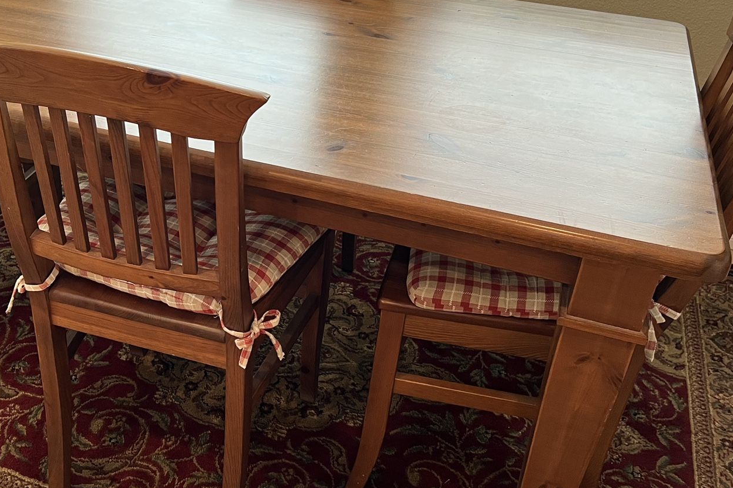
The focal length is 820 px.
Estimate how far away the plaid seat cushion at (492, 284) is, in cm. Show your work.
Opposite edges: (406, 277), (560, 306)
True span ≈ 26.8 cm
Span in the image = √((560 - 406)² + (306 - 277)²) = 157 px
Distance from the camera = focal length · true span / span in the image = 820 · 26.8 / 157 = 140.0 cm
